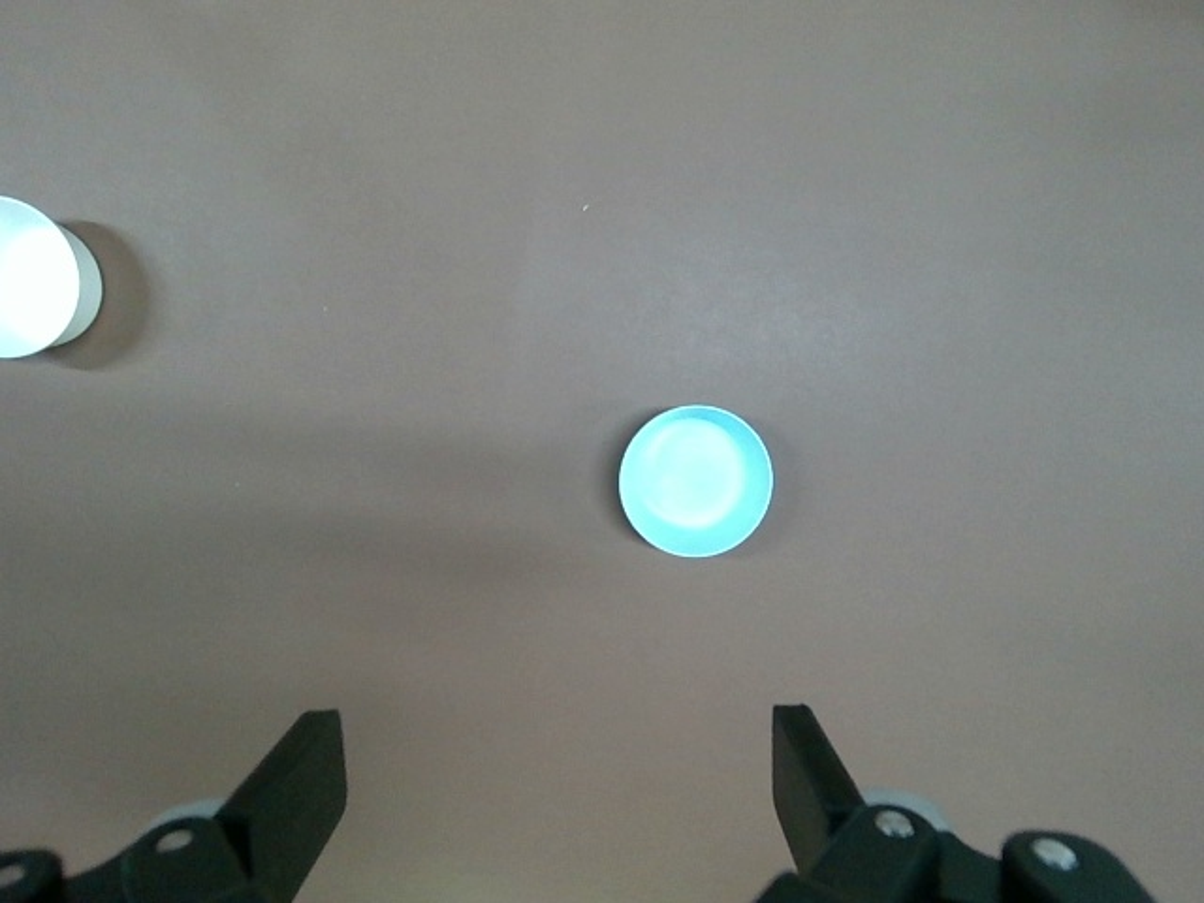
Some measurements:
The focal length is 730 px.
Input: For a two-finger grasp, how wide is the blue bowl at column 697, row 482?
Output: I'd put it at 12.4 centimeters.
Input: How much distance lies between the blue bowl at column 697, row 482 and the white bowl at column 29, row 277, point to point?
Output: Straight line: 56.1 centimeters.
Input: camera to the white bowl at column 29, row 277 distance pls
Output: The camera is 57.4 centimeters from the white bowl at column 29, row 277.
